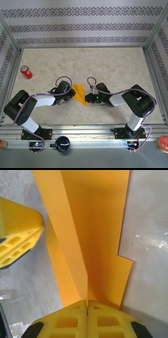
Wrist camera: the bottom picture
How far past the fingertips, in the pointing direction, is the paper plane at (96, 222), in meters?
0.030m
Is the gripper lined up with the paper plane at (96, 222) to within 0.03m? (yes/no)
no
